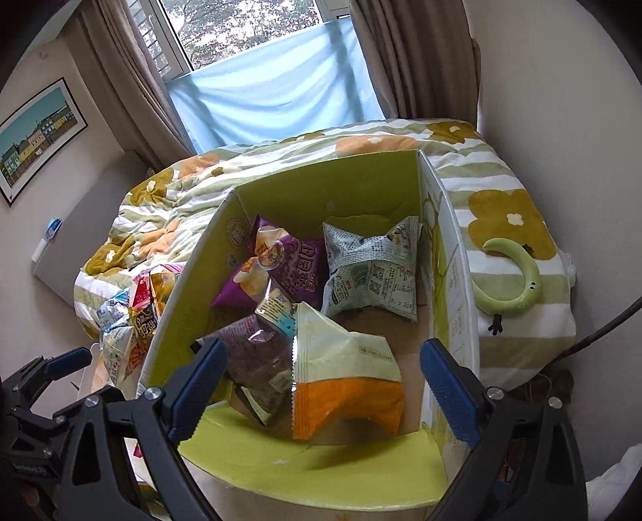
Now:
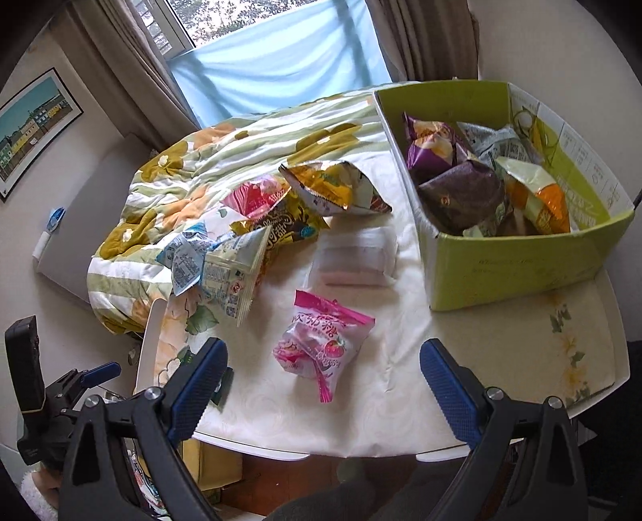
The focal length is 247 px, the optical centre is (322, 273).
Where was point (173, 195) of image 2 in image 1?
[153, 224]
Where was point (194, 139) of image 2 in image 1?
[181, 167]
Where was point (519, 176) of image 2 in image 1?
[300, 350]
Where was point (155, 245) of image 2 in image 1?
[130, 271]
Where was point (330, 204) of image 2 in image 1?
hidden
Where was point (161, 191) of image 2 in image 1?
[143, 218]
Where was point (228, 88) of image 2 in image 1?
[222, 115]
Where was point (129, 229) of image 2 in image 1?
[112, 251]
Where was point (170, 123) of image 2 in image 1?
[164, 146]
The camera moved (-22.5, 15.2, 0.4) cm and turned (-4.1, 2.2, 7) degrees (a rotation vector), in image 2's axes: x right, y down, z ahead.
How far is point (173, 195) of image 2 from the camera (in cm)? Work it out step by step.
Same point in image 1: (153, 224)
Lens distortion: too large to triangulate
Depth ≈ 95.3 cm
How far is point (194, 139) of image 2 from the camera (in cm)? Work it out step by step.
Same point in image 1: (181, 167)
Lens distortion: too large to triangulate
Depth ≈ 105.3 cm
